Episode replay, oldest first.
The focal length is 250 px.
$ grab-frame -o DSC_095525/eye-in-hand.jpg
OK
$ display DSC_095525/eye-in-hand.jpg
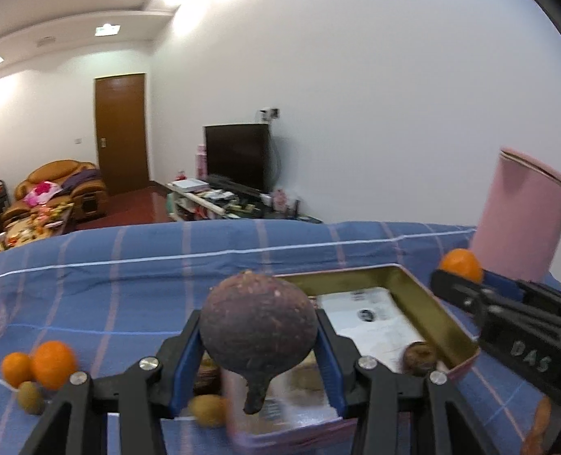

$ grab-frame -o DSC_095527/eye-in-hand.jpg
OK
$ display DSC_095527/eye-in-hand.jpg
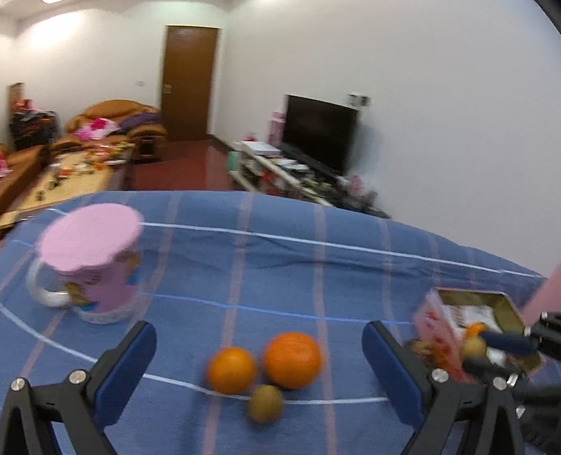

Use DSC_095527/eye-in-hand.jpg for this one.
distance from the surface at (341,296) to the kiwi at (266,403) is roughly 16 centimeters
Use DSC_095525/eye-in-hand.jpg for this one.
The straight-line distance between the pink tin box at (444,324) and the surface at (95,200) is 333 centimeters.
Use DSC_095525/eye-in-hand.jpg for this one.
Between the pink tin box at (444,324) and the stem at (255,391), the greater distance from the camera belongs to the pink tin box.
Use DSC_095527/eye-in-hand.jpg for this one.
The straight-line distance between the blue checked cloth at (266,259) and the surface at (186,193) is 13 centimeters.
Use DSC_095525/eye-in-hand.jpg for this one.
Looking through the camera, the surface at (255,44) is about 149 centimeters away.
